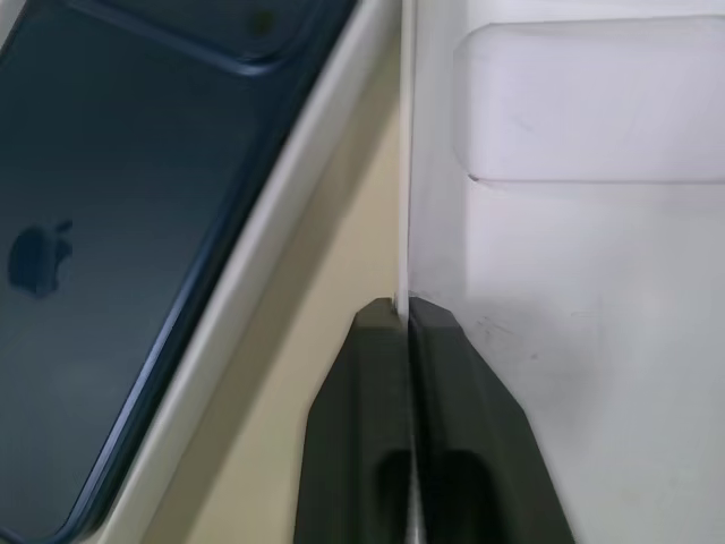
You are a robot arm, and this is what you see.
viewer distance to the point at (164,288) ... 95 mm
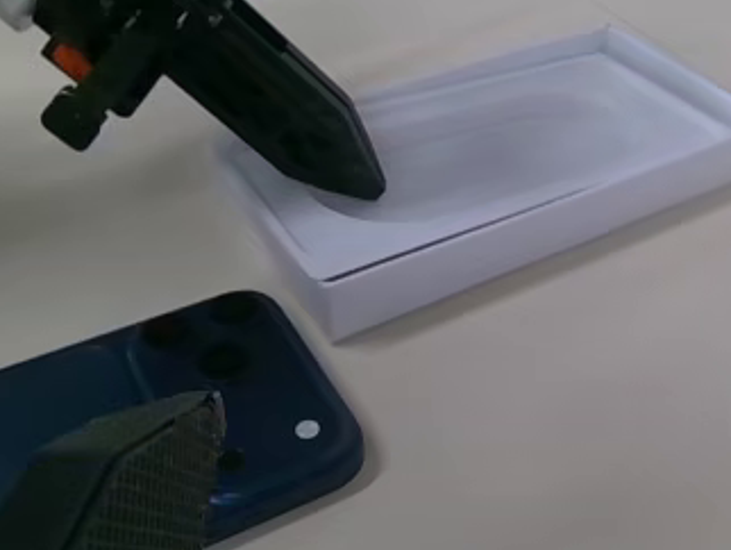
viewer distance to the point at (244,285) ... 266 mm
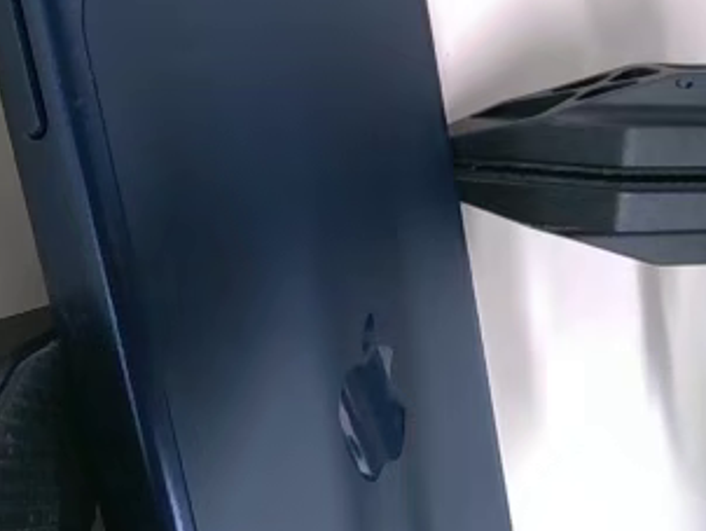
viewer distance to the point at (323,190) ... 107 mm
